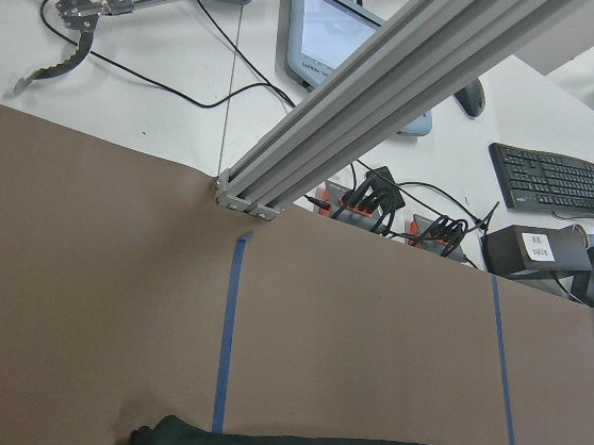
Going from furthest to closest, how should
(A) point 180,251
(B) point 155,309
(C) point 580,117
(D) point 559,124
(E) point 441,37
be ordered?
(C) point 580,117, (D) point 559,124, (A) point 180,251, (B) point 155,309, (E) point 441,37

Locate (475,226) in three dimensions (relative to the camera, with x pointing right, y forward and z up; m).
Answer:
(0.320, 0.889, -0.007)

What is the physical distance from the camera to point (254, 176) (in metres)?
0.441

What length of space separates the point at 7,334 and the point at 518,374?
0.604 metres

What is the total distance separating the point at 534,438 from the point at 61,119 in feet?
2.274

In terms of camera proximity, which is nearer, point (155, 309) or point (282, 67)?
point (155, 309)

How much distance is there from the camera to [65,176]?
1.370 feet

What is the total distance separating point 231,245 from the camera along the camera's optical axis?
19.06 inches

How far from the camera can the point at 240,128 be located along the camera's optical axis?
2.226ft

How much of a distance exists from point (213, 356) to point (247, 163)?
17.5cm

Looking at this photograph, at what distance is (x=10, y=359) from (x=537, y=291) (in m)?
0.695

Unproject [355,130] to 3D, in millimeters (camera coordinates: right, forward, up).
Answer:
(43, 370, 69)

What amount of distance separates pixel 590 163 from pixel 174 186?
1.145 m

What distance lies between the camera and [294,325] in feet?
1.622

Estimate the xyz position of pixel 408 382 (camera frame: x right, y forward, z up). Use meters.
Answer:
(0.124, 0.551, -0.178)

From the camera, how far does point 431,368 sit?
57.8 centimetres

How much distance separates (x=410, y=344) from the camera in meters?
0.573

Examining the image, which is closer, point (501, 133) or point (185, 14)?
point (185, 14)

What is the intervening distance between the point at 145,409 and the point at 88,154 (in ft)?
0.725

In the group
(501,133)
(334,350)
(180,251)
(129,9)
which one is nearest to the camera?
(180,251)

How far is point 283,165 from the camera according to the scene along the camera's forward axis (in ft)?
1.381

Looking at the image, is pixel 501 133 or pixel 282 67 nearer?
pixel 282 67

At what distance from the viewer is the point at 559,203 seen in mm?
1071
